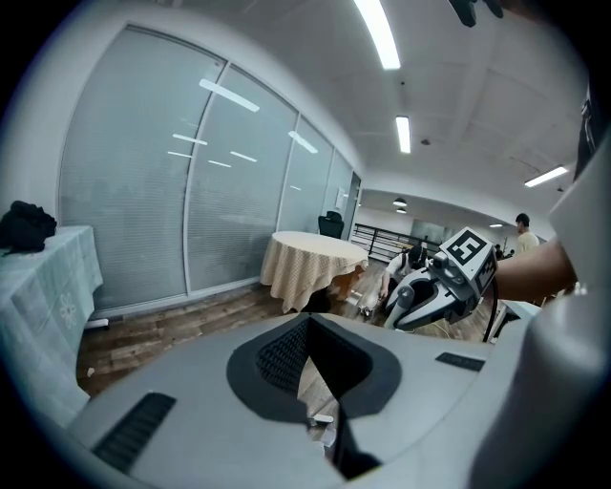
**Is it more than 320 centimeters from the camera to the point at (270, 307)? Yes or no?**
no

